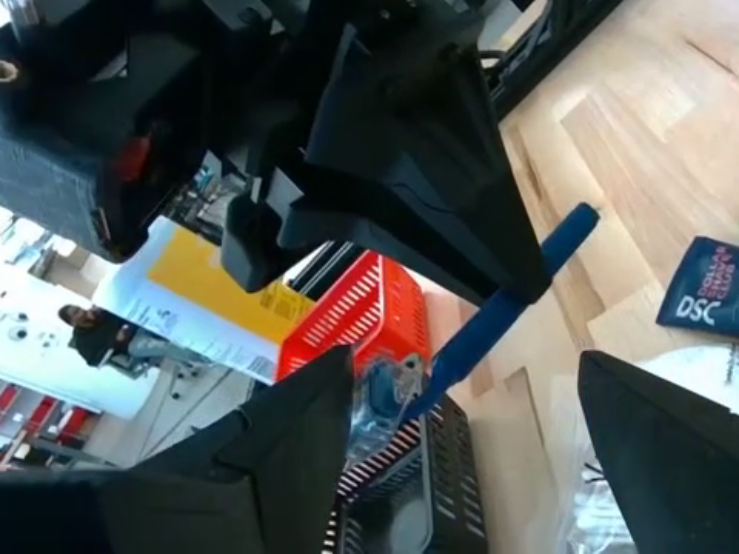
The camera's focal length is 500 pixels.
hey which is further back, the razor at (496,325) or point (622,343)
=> Point (622,343).
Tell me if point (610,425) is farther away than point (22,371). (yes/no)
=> No.
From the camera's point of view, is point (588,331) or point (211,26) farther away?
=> Point (588,331).
